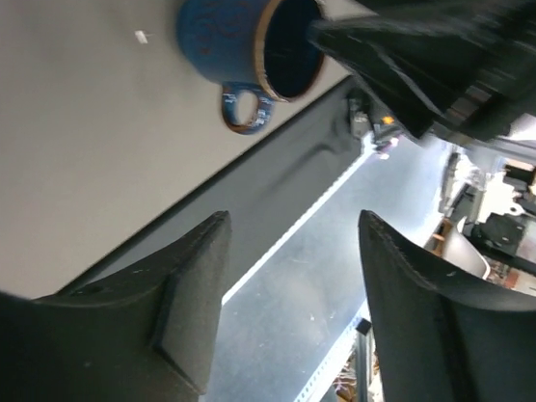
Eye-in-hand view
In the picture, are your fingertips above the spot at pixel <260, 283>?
yes
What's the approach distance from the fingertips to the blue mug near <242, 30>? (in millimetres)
98 millimeters
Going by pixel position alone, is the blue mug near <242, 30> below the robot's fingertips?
no
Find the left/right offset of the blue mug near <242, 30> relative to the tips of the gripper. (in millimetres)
27 millimeters to the left
